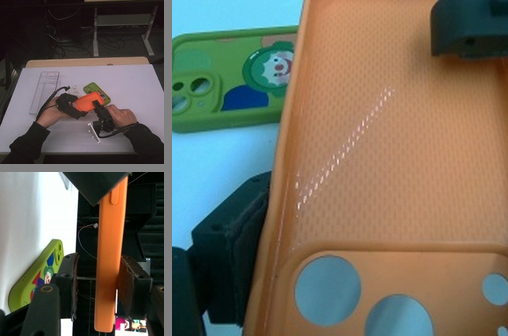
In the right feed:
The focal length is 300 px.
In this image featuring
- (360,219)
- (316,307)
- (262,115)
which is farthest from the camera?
(262,115)

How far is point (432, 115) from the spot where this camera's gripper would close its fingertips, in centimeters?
3.1

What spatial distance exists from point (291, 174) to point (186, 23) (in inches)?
8.92

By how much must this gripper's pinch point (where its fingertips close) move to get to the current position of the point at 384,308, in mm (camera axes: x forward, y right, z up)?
(48, 0, -67)

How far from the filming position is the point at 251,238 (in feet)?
0.232

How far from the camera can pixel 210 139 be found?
0.679 feet

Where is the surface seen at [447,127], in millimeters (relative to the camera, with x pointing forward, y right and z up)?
(89, 33, 12)

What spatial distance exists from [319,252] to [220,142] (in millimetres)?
153

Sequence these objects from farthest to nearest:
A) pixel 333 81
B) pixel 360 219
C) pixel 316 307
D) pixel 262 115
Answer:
pixel 262 115 > pixel 316 307 > pixel 333 81 > pixel 360 219

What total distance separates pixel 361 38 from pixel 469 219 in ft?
0.233

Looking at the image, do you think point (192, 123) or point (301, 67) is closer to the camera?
point (301, 67)

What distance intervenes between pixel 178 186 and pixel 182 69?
82 millimetres

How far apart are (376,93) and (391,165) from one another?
2.6 centimetres

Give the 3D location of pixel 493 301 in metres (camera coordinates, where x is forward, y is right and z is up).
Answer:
(0.152, 0.081, -0.071)

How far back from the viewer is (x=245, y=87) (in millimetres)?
208

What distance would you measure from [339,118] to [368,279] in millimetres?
46

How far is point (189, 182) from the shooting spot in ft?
0.643

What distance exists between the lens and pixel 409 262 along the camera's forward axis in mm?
72

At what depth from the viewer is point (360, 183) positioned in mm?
82

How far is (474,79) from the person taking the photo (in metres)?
0.098

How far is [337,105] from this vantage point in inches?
3.68

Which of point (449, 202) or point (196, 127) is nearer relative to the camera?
point (449, 202)

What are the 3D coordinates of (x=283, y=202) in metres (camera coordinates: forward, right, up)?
(0.081, -0.014, -0.009)

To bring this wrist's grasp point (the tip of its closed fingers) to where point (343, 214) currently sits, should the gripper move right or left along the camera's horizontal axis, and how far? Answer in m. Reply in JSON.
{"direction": "left", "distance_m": 0.023}

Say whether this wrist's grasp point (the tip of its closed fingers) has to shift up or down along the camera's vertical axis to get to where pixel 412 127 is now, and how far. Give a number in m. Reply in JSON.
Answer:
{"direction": "up", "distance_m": 0.020}

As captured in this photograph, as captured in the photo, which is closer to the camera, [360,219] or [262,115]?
[360,219]

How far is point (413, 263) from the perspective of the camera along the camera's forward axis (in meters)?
0.071
